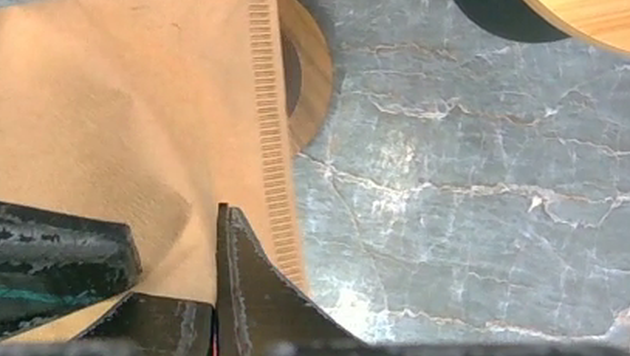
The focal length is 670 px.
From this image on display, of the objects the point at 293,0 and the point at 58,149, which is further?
the point at 293,0

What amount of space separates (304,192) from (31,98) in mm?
246

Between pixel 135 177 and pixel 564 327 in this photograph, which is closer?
pixel 135 177

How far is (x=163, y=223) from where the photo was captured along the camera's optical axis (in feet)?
0.37

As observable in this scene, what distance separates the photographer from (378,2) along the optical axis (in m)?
0.34

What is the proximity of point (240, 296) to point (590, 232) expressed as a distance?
298 millimetres

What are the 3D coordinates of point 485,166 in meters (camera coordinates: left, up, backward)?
(-0.083, 0.006, -0.348)

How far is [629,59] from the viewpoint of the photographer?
34.0 centimetres

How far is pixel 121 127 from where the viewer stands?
0.12 metres

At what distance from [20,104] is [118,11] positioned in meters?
0.03

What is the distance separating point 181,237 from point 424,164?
247 millimetres

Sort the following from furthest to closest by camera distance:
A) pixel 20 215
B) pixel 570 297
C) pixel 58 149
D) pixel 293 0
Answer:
pixel 570 297 > pixel 293 0 > pixel 58 149 > pixel 20 215

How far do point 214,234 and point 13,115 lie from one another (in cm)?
4.2

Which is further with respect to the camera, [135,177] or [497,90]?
[497,90]

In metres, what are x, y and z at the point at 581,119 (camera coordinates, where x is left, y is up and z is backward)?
(-0.128, 0.029, -0.344)

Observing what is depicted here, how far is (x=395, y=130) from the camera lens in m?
0.35

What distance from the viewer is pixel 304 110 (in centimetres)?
33.1

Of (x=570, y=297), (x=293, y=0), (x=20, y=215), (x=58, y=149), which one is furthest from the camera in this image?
(x=570, y=297)

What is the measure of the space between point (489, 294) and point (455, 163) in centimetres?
7.0

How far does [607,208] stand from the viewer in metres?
0.35

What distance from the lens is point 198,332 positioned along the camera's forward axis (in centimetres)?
8.1

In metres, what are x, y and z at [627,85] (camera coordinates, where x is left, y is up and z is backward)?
(-0.149, 0.045, -0.342)

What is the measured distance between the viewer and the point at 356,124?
345mm
